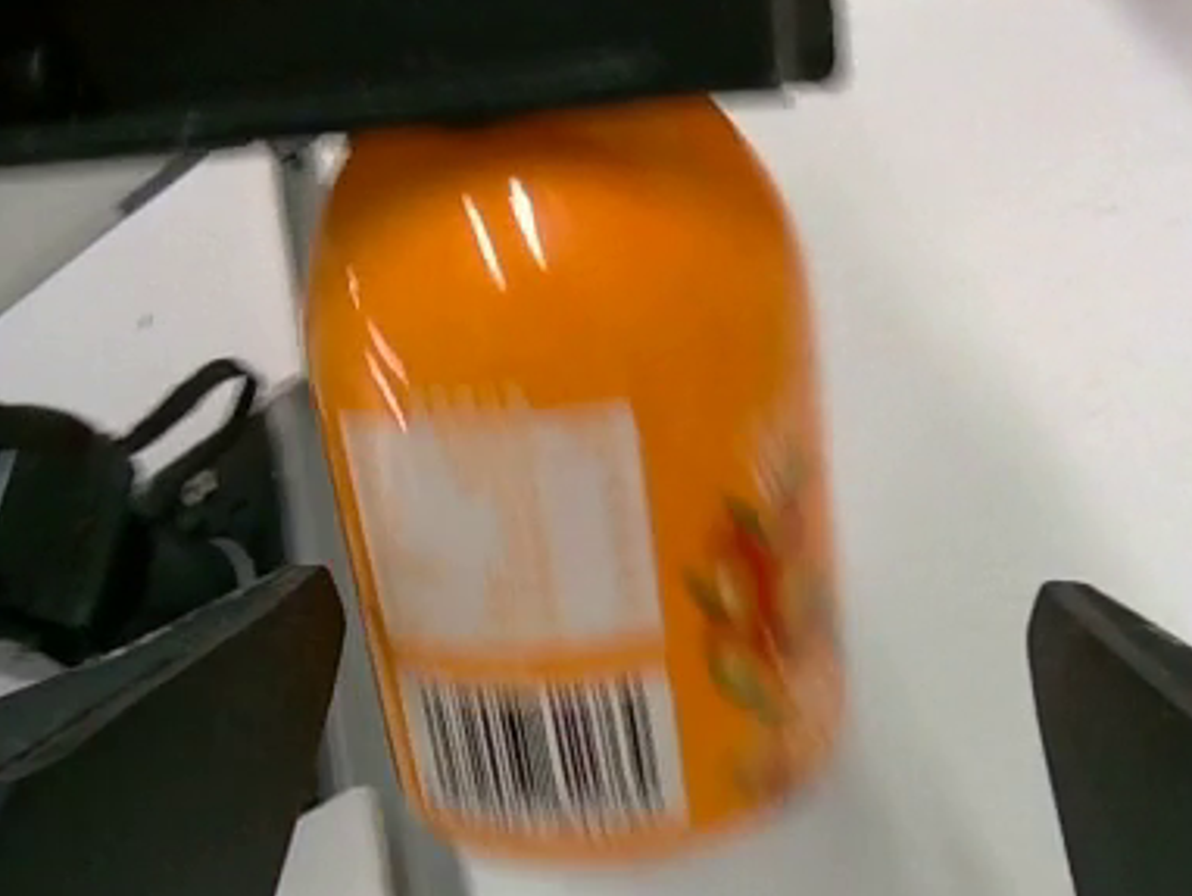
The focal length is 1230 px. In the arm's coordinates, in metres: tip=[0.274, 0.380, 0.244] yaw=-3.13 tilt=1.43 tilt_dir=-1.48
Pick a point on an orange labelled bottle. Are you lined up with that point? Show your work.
Orange labelled bottle: at (563, 373)
Spot straight below the gripper: (682, 613)
Offset right in the image: about -0.001 m
Offset up in the image: about 0.018 m
Image right, in the arm's axes = (cos(yaw), sin(yaw)) = (cos(-3.13), sin(-3.13)) = (-1.000, -0.012)
Image up, in the arm's axes = (-sin(yaw), cos(yaw)) = (0.012, -1.000)
Move = offset right * image right + offset up * image up = -0.001 * (-1.000, -0.012) + 0.018 * (0.012, -1.000) = (0.001, -0.018) m
Target = tip + move = (0.274, 0.380) + (0.001, -0.018) = (0.275, 0.362) m
Length of the move = sqrt(0.001^2 + (-0.018)^2) = 0.018 m
Lined up (within 0.02 m)? 0.018 < 0.02, so yes
